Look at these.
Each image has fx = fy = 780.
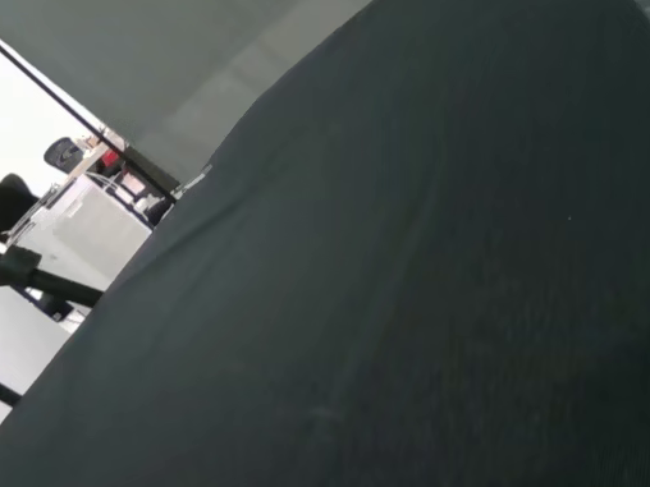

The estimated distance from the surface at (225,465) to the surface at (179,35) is 1979 mm.
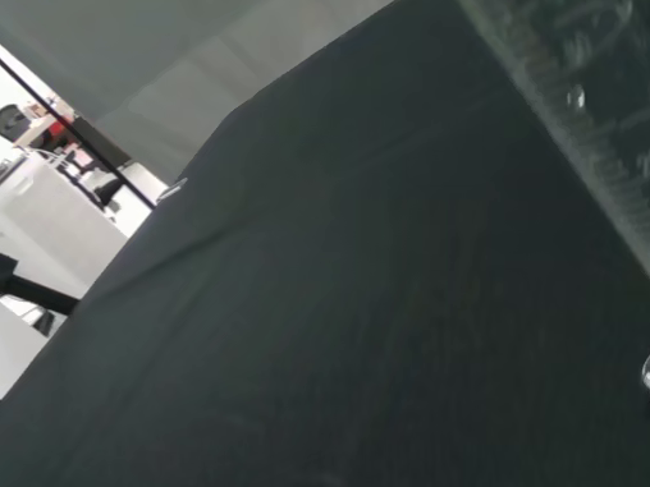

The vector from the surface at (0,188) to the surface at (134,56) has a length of 719 mm.
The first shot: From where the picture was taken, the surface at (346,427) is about 229 mm away.
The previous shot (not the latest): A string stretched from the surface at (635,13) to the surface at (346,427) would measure 186 mm.
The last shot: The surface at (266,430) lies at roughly 348 mm from the camera.
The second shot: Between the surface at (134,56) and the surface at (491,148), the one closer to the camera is the surface at (491,148).
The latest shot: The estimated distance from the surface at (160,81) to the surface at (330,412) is 2074 mm.
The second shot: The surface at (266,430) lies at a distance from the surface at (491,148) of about 180 mm.
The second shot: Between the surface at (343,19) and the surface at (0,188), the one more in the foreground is the surface at (343,19).
